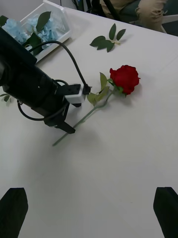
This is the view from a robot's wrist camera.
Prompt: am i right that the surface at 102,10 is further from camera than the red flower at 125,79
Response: Yes.

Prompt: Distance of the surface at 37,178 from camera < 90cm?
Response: Yes.

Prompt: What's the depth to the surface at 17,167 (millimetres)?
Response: 439mm.

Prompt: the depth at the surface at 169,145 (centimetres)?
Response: 31.1cm.

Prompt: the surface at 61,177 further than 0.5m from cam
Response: No.

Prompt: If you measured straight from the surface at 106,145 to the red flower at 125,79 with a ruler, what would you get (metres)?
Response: 0.178m.

